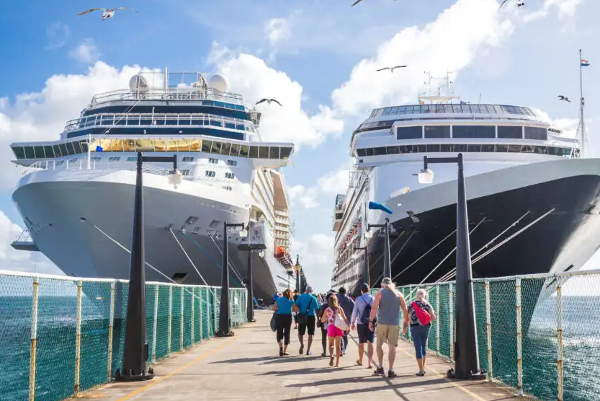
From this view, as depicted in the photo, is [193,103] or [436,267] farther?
[193,103]

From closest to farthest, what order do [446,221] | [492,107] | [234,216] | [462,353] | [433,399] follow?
[433,399] → [462,353] → [446,221] → [234,216] → [492,107]

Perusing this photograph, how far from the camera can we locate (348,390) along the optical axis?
9.59 metres

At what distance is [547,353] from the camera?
23916mm

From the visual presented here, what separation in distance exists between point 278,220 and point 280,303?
174 ft

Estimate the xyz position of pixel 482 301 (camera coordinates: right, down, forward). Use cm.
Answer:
(380, 209, 1437)

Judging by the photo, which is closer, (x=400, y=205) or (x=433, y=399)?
(x=433, y=399)

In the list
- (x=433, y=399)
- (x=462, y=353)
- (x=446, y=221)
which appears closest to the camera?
(x=433, y=399)

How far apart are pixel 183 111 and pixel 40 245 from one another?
13051mm

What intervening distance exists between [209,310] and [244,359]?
6.49 m

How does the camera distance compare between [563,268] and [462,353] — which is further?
[563,268]

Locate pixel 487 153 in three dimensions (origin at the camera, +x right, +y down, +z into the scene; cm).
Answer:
(898, -225, 3277)

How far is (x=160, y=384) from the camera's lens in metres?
10.3

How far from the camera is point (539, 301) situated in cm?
2594

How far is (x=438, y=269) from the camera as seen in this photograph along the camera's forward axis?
28.2m

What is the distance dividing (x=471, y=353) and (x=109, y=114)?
1158 inches

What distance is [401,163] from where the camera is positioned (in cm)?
3415

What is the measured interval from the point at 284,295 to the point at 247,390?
522 centimetres

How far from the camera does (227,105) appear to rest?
3995 centimetres

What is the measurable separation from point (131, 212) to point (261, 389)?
1729cm

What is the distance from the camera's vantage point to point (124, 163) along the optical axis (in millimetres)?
32810

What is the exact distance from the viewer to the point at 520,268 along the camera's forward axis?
84.9 feet

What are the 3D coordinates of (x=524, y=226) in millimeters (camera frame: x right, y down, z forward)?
(7827, 916, 23911)
